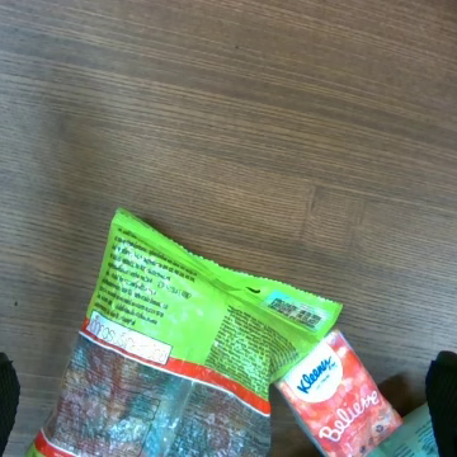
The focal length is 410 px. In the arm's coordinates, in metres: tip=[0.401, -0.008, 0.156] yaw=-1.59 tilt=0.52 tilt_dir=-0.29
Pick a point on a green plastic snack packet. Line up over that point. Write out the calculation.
Green plastic snack packet: pixel (196, 331)
Where the gripper would land: (186, 301)
Error right in the picture ≈ 0.005 m
Error up in the picture ≈ -0.016 m
Picture right, in the arm's axes = (cos(yaw), sin(yaw)) = (cos(-1.59), sin(-1.59)) = (-0.019, -1.000)
Picture up, in the arm's axes = (-sin(yaw), cos(yaw)) = (1.000, -0.019)
Move = error right × picture right + error up × picture up = 0.005 × (-0.019, -1.000) + (-0.016) × (1.000, -0.019) = (-0.016, -0.005) m
New position = tip + move = (0.401, -0.008) + (-0.016, -0.005) = (0.385, -0.013) m
Length of the move = √((-0.016)² + (-0.005)²) = 0.017 m
Lined up already (within 0.02 m)? 0.017 < 0.02, so yes
